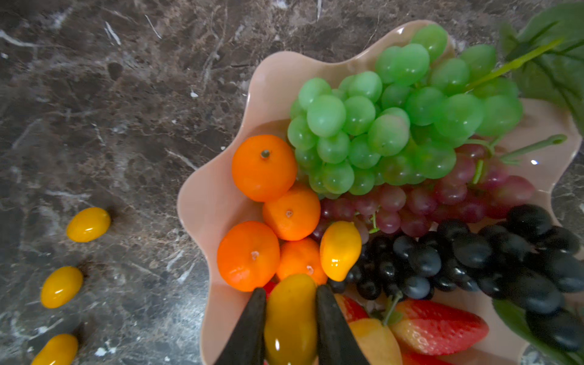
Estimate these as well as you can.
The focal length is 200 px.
Shove the yellow kumquat away from the green grapes at pixel <394, 120>: does it go right or left in this picture?
left
Does the green grapes at pixel <394, 120> lie within pixel columns 0 to width / 2?
no
